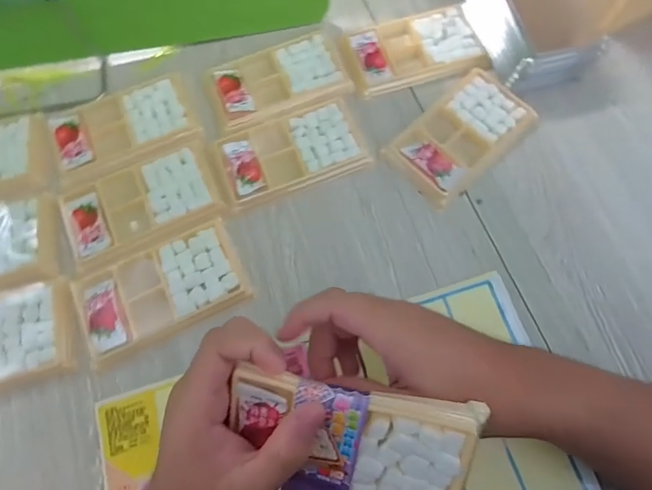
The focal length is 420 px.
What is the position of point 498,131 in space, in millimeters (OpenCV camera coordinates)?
(161, -107, 385)

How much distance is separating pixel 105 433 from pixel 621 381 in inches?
14.21

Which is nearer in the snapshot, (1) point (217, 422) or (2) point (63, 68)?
(1) point (217, 422)

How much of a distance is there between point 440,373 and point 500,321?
147mm

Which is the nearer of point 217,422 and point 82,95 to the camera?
point 217,422

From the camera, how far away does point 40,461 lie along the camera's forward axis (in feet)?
1.06

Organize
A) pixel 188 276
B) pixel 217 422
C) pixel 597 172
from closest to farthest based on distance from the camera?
pixel 217 422 < pixel 188 276 < pixel 597 172

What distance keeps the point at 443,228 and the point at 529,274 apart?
3.13 inches

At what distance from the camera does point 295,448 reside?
0.704ft

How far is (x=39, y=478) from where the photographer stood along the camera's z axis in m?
0.32

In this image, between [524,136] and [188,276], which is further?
[524,136]

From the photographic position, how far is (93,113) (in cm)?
39.2

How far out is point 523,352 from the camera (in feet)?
0.84

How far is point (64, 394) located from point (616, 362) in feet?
1.41

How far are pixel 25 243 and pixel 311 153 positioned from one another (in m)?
0.26

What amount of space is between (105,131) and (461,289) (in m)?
0.35

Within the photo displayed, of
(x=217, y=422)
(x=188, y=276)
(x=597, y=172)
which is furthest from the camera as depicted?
(x=597, y=172)

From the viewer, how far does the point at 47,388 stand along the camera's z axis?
0.33 m

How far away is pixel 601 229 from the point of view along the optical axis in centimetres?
37.0

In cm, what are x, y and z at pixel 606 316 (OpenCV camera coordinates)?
(22.7, 5.6, 34.9)

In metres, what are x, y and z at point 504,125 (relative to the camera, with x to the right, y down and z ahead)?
(0.168, -0.113, 0.386)

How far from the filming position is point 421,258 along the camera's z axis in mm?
364

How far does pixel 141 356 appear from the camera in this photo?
0.34 m
